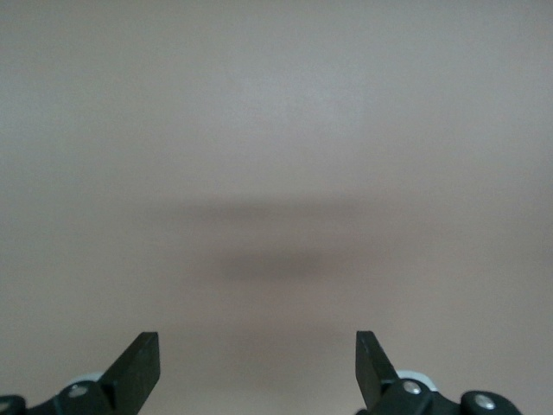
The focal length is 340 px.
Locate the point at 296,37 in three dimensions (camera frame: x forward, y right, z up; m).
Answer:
(0.462, 0.024, 0.241)

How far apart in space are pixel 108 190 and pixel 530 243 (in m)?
0.653

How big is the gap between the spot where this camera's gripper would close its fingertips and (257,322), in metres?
0.397

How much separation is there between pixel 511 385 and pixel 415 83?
0.523 meters

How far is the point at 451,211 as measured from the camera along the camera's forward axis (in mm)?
506

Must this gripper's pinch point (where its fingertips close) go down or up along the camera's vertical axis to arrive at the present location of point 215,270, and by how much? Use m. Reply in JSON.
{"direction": "down", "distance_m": 0.030}

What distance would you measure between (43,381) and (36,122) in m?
0.430

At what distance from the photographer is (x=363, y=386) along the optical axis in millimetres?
135

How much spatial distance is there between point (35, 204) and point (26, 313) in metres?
0.185

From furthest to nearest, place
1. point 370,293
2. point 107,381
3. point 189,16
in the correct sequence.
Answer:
point 370,293 → point 189,16 → point 107,381

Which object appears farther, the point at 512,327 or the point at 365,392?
the point at 512,327

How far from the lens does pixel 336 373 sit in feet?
1.835

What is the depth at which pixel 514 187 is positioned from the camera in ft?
1.635

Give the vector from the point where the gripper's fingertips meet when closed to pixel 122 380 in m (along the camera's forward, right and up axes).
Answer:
(-0.048, -0.044, 0.003)

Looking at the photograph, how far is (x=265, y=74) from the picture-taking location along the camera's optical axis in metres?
0.471

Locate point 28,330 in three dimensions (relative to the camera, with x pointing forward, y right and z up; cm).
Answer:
(54.8, -41.5, -19.7)

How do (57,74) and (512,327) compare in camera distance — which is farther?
(512,327)

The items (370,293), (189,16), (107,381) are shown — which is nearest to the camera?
(107,381)

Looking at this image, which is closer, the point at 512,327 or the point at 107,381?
the point at 107,381

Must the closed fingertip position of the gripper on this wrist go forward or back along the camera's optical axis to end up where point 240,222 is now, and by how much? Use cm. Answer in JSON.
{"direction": "forward", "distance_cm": 34.8}

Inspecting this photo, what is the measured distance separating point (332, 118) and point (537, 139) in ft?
0.995

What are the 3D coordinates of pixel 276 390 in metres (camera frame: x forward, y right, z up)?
(0.566, -0.005, -0.304)

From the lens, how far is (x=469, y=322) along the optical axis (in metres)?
0.541

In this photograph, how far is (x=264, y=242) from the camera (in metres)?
0.517

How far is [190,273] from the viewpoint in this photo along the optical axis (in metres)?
0.528

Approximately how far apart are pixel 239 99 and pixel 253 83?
0.030m

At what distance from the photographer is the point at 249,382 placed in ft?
1.849
